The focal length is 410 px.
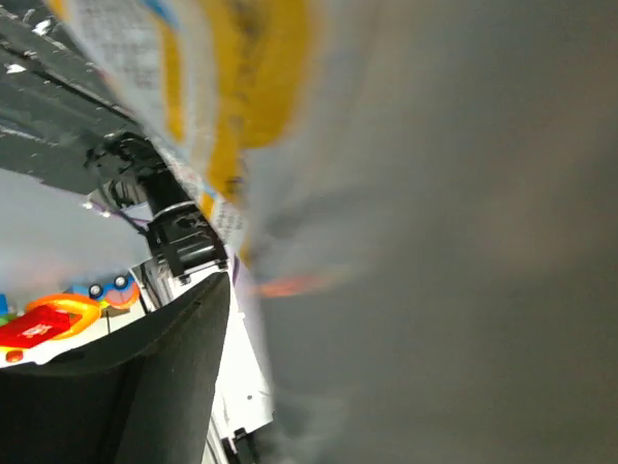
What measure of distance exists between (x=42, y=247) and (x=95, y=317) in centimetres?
26.5

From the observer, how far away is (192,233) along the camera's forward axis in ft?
1.538

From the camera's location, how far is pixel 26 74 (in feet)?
1.039

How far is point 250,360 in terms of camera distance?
1.539ft

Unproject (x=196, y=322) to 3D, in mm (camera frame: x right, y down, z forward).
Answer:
(-29, 23, 103)

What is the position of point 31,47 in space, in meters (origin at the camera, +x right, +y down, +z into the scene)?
(-0.208, -0.139, 0.297)

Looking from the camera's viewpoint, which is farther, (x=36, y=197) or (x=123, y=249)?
(x=123, y=249)

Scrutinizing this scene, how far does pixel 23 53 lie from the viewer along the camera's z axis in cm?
30.0

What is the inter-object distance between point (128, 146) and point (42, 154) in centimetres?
8.3

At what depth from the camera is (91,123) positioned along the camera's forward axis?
39.6 cm

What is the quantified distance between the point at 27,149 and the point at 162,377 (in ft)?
1.331

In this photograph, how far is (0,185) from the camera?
41.5 cm

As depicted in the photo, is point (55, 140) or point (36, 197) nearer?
point (55, 140)

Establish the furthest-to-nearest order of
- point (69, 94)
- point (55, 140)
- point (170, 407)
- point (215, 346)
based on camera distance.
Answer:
point (55, 140) > point (69, 94) > point (215, 346) > point (170, 407)

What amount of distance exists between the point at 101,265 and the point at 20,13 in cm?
51.7

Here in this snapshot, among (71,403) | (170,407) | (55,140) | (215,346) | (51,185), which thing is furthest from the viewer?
(51,185)

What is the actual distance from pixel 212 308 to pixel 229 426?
0.385 metres

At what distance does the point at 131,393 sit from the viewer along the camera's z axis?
2.53 inches

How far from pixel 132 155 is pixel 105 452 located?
44.6 cm

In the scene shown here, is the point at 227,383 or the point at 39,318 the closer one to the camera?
the point at 227,383

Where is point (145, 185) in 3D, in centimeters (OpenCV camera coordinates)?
(-20.8, -5.9, 50.9)

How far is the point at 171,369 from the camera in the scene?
3.27 inches

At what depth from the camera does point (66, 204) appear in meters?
0.498
